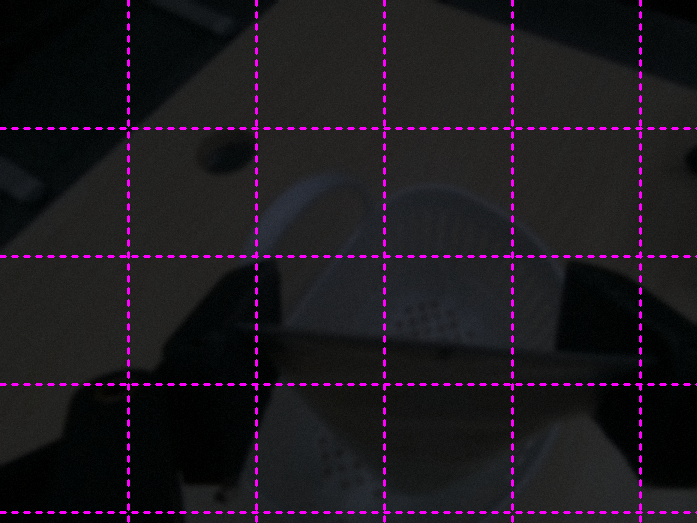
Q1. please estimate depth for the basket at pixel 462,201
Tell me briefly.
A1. 231 mm, roughly.

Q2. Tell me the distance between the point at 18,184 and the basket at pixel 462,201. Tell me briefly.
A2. About 1347 mm.

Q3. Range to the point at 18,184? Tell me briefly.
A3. It's roughly 1235 mm from the lens.

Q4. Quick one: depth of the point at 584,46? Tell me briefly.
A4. Somewhere near 1252 mm.

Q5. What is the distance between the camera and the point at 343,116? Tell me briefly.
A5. It's roughly 398 mm from the lens.

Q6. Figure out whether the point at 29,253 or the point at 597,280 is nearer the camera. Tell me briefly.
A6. The point at 597,280, it seems.

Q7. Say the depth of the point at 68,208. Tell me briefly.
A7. Roughly 377 mm.

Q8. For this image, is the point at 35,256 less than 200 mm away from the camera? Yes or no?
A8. no

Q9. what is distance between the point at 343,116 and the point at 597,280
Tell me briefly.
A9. Approximately 337 mm.

